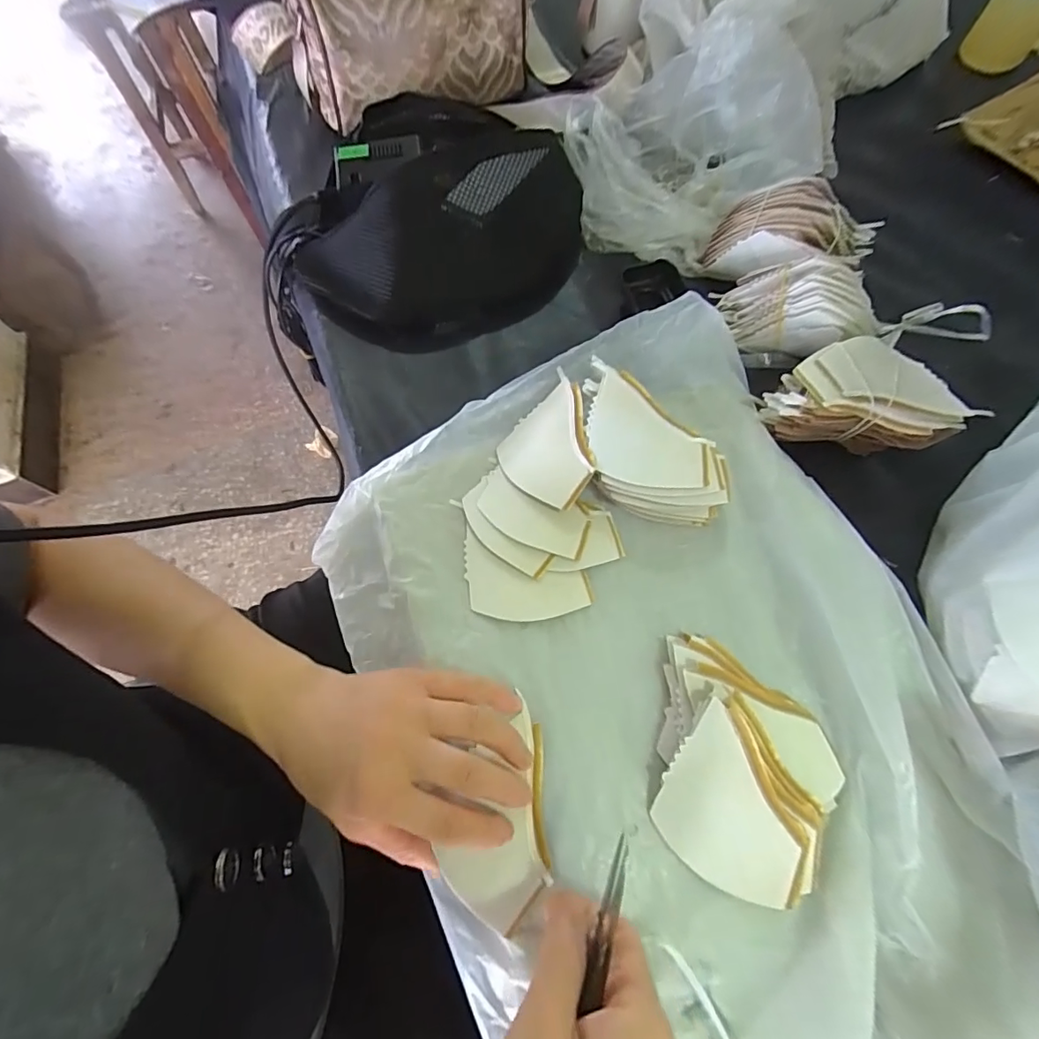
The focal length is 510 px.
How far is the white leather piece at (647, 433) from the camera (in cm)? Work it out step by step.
Edge pixels: (594, 395), (706, 486)
Physical size: about 10.0 cm
Apparent size = sqrt((706 - 594)^2 + (486 - 395)^2) = 144 px
Depth = focal length * physical size / apparent size = 510 * 10.0 / 144 = 35.4 cm
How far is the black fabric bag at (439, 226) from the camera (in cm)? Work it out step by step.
Edge pixels: (296, 253), (580, 253)
Physical size: about 25.1 cm
Apparent size = 580 - 296 = 284 px
Depth = focal length * physical size / apparent size = 510 * 25.1 / 284 = 45.1 cm
